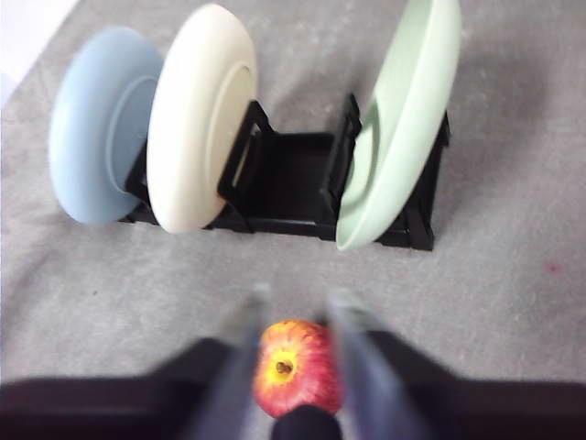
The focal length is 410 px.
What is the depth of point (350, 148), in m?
0.378
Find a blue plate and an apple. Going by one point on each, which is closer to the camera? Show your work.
Blue plate: at (106, 92), depth ≈ 35.8 cm
Apple: at (296, 375), depth ≈ 27.3 cm
Depths: 27.3 < 35.8
Answer: apple
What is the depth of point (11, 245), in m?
0.577
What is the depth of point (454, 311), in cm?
31.2
